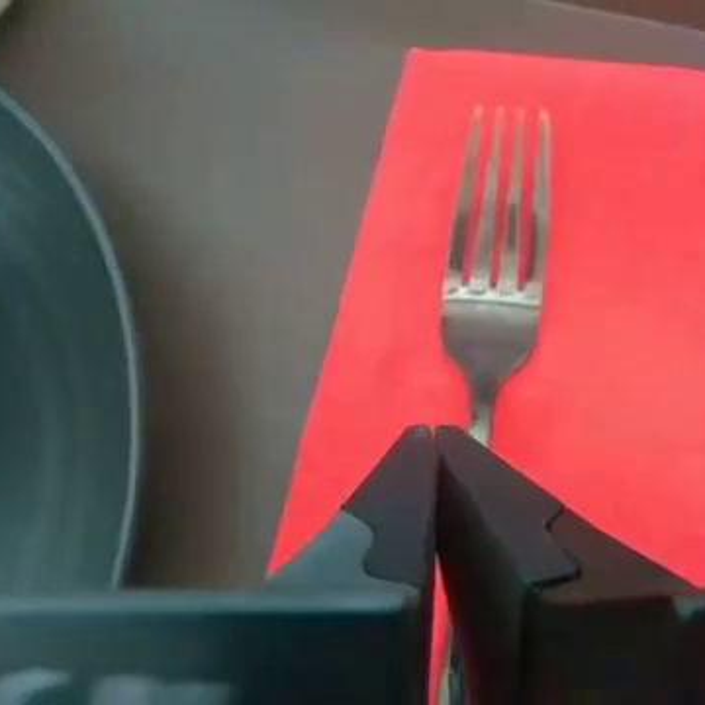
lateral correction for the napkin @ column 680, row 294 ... Right 56 millimetres
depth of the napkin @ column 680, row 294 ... 143 millimetres
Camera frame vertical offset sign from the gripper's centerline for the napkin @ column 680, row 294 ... Up
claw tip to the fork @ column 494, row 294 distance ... 48 millimetres
